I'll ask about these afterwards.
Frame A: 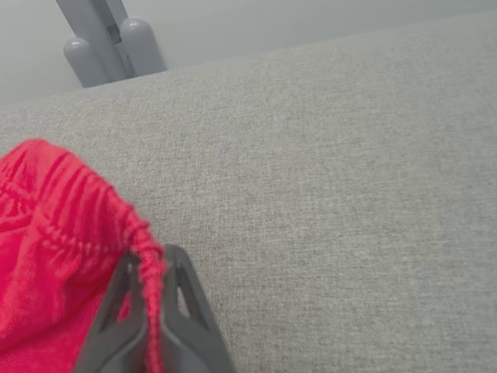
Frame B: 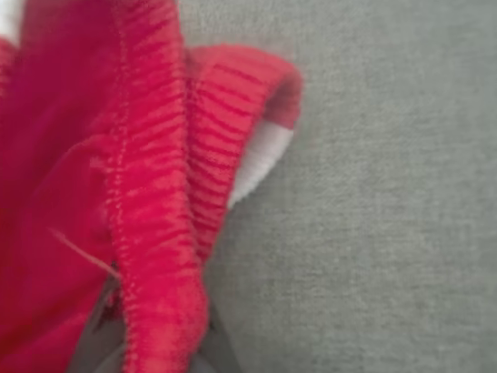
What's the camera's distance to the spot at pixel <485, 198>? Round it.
9 centimetres

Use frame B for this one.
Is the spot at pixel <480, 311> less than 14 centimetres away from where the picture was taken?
yes

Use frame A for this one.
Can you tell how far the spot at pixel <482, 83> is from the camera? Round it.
22 centimetres

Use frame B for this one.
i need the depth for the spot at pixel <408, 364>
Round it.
9 centimetres

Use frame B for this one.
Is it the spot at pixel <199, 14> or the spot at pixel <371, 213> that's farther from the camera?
the spot at pixel <199, 14>

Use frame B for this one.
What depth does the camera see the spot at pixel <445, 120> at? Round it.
10 centimetres

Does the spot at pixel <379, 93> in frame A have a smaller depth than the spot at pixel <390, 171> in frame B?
no

